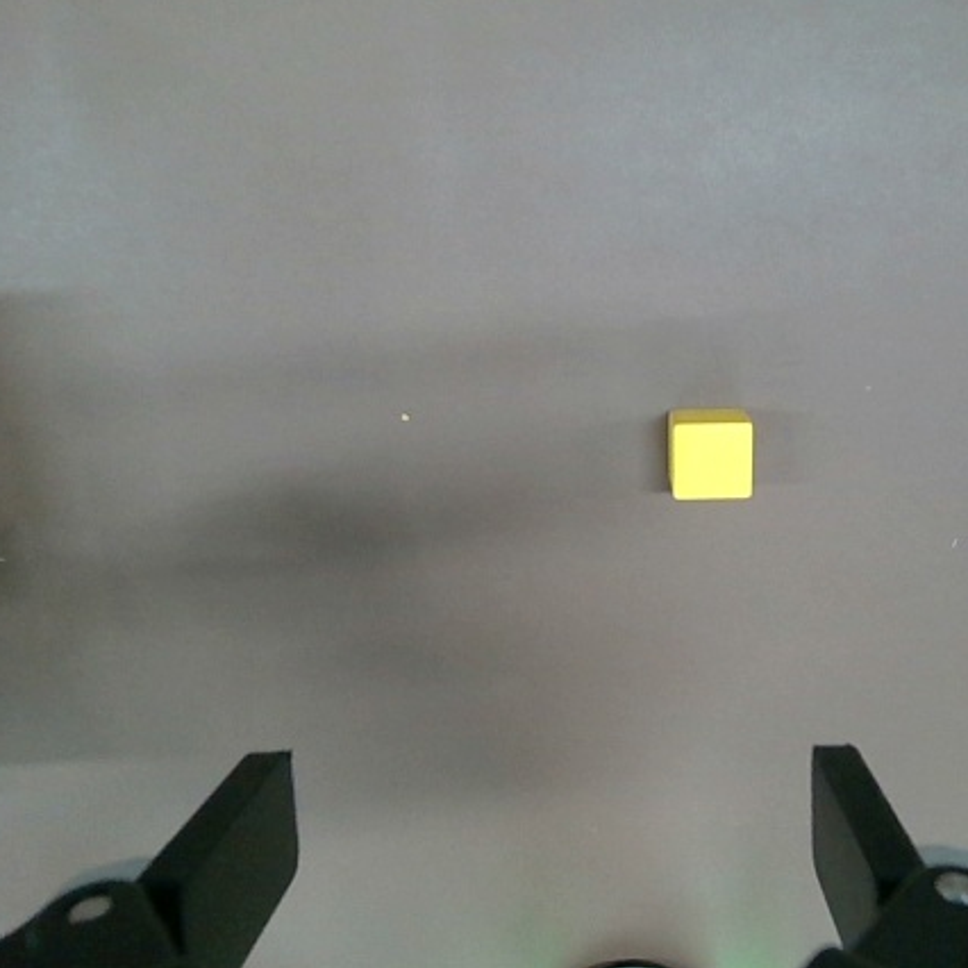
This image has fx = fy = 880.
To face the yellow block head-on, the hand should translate 2.9 in to the right and 0.3 in up.
